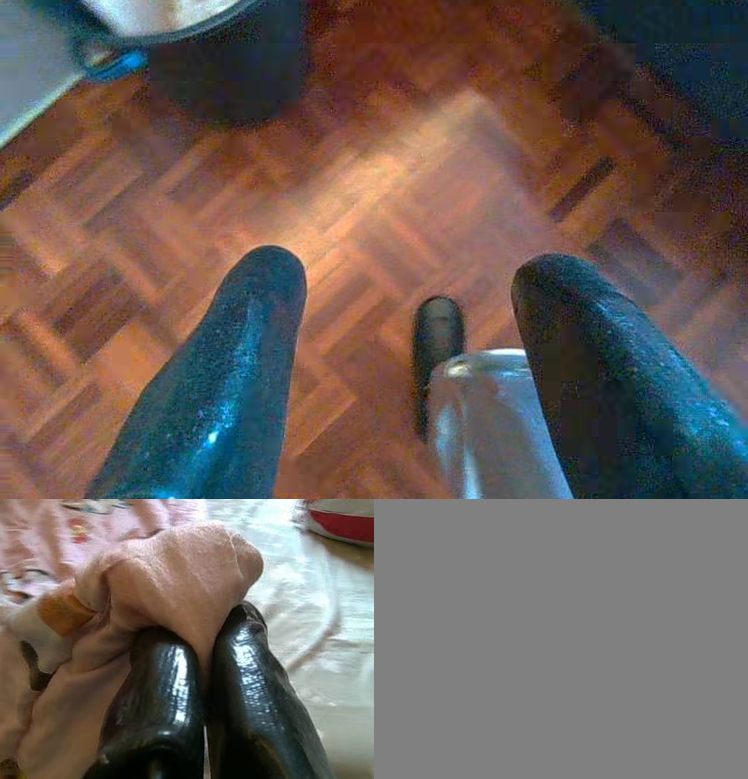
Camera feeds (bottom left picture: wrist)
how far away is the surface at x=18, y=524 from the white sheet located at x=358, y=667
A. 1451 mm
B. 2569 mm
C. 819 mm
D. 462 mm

C

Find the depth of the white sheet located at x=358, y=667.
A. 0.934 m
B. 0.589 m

B

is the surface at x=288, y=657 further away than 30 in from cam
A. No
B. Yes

A

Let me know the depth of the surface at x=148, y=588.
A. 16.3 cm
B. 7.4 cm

B

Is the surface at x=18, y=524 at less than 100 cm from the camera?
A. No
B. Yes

B

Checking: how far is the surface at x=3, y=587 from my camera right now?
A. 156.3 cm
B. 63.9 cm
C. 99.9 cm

B

